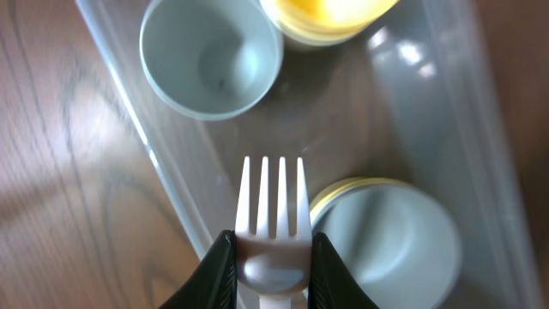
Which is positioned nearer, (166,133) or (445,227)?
(445,227)

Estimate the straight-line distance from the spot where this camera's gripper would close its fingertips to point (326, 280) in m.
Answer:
0.03

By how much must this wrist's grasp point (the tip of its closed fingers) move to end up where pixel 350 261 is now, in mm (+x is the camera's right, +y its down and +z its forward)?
(72, 64, 159)

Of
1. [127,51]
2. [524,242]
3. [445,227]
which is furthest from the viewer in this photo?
[524,242]

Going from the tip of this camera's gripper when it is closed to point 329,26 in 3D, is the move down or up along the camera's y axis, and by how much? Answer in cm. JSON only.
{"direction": "up", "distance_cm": 10.0}

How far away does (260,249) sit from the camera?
0.284 ft

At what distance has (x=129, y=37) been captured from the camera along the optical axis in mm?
231

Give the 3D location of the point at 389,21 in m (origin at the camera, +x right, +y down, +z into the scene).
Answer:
(0.101, -0.114, 0.239)

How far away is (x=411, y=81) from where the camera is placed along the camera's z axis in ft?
0.82

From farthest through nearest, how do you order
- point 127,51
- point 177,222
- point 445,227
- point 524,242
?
1. point 524,242
2. point 177,222
3. point 127,51
4. point 445,227

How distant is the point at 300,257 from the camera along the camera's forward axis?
8.5 centimetres

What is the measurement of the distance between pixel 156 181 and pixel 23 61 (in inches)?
5.77

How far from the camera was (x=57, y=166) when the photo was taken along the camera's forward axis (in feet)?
0.81

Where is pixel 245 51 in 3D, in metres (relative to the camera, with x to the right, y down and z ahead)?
(-0.022, -0.086, 0.235)

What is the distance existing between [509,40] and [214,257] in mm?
312

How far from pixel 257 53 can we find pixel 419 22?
145 millimetres

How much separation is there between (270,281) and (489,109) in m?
0.28

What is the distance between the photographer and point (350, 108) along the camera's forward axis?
251 mm

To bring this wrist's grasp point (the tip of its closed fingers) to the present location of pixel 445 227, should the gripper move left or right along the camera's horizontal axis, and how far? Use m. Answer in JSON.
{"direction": "right", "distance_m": 0.124}

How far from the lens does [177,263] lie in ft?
0.88

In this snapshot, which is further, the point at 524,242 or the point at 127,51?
the point at 524,242

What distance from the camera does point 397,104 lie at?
25.2 cm

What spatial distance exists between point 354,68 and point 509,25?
143 mm

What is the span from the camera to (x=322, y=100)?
248mm

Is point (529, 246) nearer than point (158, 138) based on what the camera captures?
No

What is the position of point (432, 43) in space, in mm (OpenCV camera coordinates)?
(142, -97, 244)

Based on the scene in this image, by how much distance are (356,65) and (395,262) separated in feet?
0.57
